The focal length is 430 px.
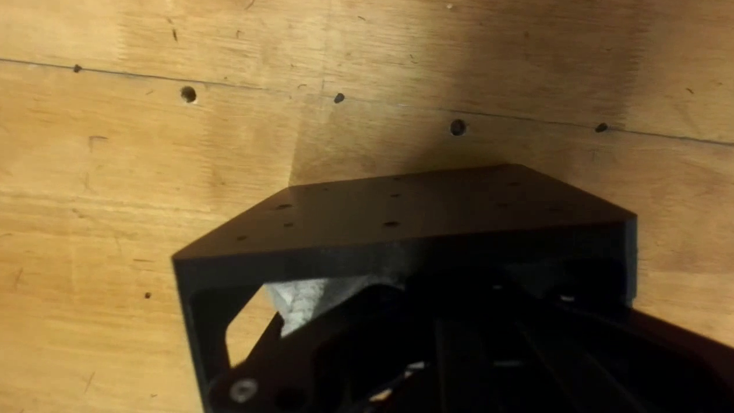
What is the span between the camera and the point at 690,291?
24.8cm

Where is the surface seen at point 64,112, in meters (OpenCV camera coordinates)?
(-0.186, -0.058, 0.264)

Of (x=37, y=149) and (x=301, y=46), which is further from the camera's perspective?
(x=37, y=149)

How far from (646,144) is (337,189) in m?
0.171

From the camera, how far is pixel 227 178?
0.262 metres

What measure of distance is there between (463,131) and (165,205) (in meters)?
0.188

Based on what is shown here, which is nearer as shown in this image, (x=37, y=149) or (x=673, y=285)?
(x=673, y=285)

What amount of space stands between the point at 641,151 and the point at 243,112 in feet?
0.741

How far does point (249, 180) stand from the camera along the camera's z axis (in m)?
0.261

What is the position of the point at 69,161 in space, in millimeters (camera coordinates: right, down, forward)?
(-187, -28, 270)

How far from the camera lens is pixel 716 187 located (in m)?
0.235

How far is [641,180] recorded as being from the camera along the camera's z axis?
9.37 inches

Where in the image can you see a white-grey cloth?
(301, 295)

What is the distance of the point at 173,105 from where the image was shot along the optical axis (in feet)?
0.840

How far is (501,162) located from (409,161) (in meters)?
0.052

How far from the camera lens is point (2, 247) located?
0.941ft

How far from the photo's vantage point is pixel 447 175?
0.751 feet
